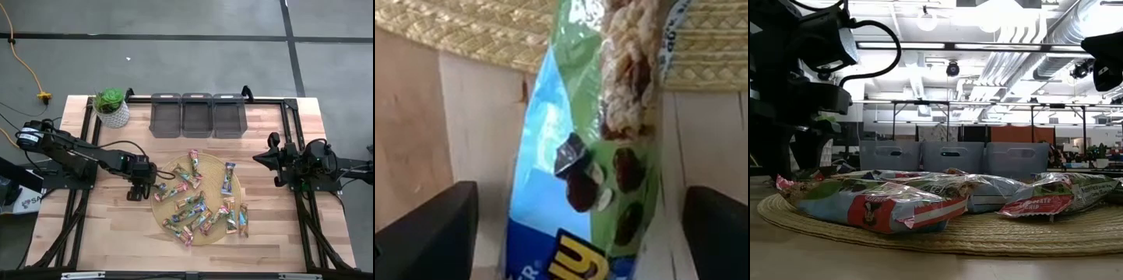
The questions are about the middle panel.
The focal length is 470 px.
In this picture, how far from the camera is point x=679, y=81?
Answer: ~10.6 cm
